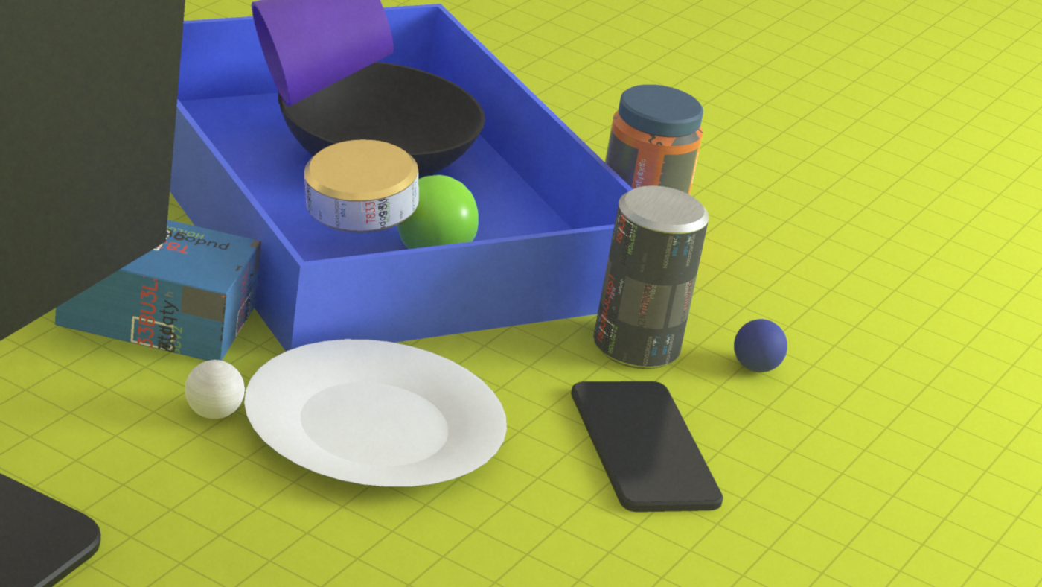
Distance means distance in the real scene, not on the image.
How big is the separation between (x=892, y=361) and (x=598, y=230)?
0.25 meters

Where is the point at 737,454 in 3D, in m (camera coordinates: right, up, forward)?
(0.152, -0.113, 1.632)

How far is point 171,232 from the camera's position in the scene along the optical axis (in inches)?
65.67

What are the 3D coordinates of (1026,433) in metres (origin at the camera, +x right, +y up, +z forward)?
(0.373, -0.103, 1.713)

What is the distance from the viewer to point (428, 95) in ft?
6.47

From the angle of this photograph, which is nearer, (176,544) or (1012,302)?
(176,544)

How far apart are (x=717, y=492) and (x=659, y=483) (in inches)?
1.55

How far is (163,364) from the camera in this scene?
162.3 centimetres

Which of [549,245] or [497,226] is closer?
[549,245]

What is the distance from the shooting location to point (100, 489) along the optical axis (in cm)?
148.7

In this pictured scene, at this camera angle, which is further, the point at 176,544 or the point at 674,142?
the point at 674,142

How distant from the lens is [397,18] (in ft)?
6.66

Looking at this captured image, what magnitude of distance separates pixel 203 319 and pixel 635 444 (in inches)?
12.30

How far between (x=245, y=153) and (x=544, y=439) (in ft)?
1.44

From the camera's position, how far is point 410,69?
1.98 meters

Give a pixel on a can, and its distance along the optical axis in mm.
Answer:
(361, 186), 1715 mm

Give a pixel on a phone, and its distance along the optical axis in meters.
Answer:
(646,447), 1.607 meters

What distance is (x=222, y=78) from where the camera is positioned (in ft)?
6.50

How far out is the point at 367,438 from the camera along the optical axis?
1.57 metres
